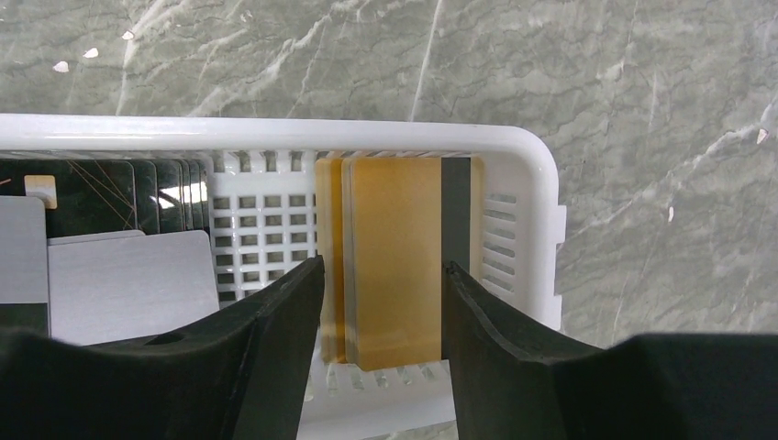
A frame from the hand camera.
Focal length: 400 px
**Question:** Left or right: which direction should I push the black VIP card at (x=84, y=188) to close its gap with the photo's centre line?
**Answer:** right

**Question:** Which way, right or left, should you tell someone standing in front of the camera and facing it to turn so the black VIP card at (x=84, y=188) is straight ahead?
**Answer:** right

